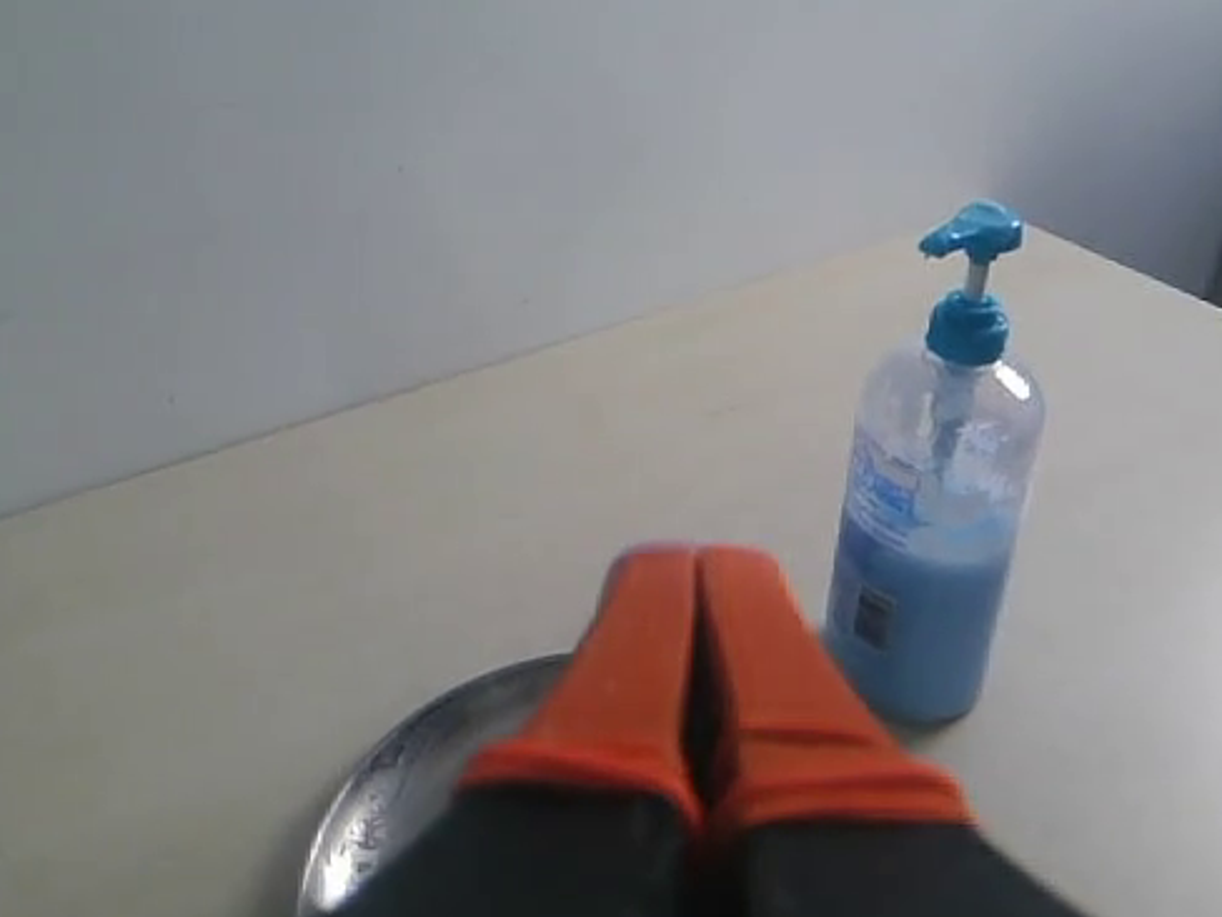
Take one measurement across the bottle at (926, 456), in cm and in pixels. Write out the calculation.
Real size ≈ 7.9 cm
Opposite edges: (854, 440), (1027, 480)
Size in pixels = √((1027 - 854)² + (480 - 440)²) = 178 px
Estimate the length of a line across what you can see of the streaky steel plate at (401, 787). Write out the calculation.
Real size ≈ 14.0 cm
Opposite edges: (301, 887), (526, 662)
Size in pixels = √((526 - 301)² + (887 - 662)²) = 318 px
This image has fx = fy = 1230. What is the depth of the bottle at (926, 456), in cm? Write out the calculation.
Distance from the camera = focal length · real size / size in pixels = 1230 · 7.9 / 178 = 54.6 cm
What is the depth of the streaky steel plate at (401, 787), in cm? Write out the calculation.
Distance from the camera = focal length · real size / size in pixels = 1230 · 14.0 / 318 = 54.2 cm
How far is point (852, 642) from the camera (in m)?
0.619
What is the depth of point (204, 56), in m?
0.664
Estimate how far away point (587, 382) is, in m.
0.872
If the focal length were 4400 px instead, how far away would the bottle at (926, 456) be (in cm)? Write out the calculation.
Distance from the camera = focal length · real size / size in pixels = 4400 · 7.9 / 178 = 195.3 cm
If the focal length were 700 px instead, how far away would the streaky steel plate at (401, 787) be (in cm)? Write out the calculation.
Distance from the camera = focal length · real size / size in pixels = 700 · 14.0 / 318 = 30.8 cm
